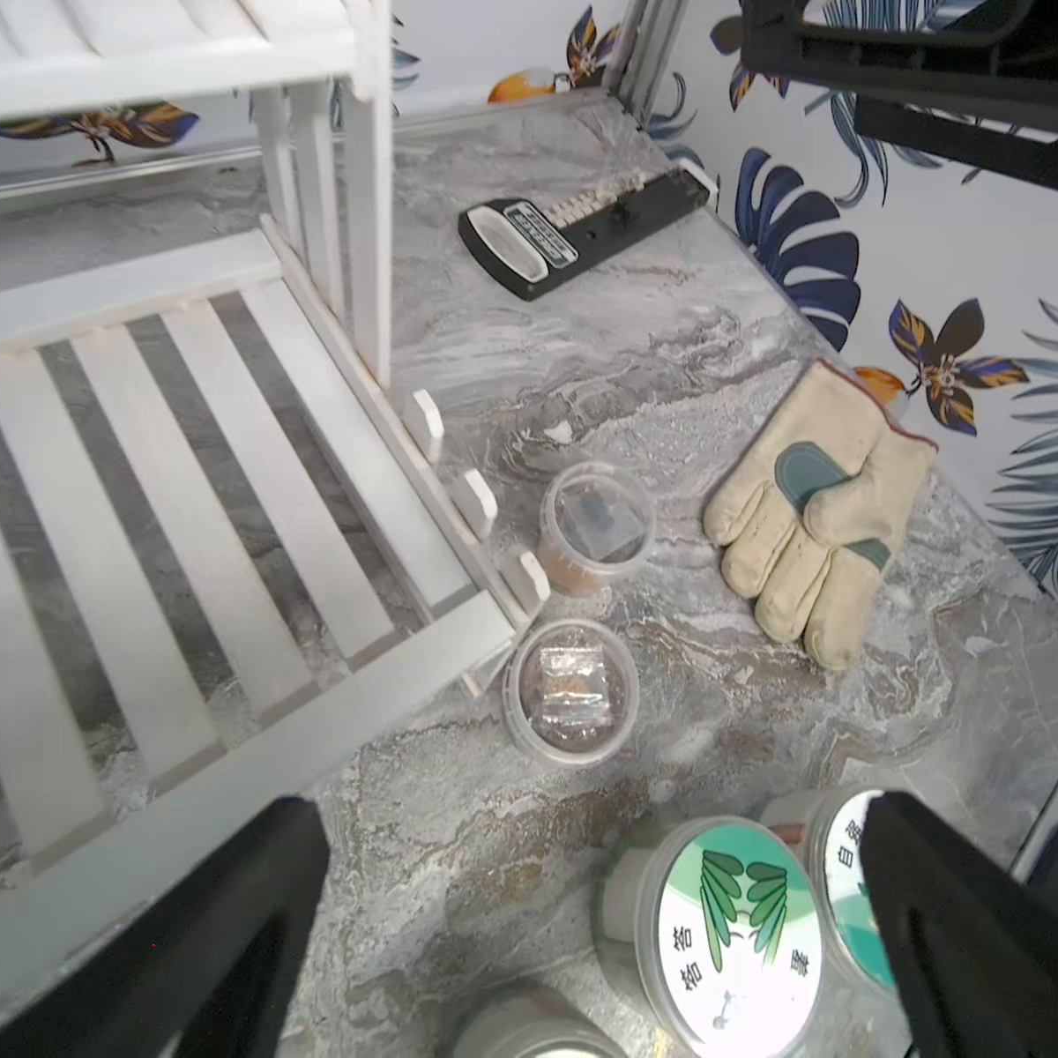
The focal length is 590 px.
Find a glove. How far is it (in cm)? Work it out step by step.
Location: (810, 509)
Edge pixels: (742, 457), (887, 565)
Apparent size = √((887 - 742)² + (565 - 457)²) = 181 px
Physical size ≈ 13.4 cm
Distance = focal length × physical size / apparent size = 590 × 13.4 / 181 = 43.7 cm
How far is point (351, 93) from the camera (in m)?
0.15
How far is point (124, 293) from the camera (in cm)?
23.9
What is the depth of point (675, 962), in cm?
23.7
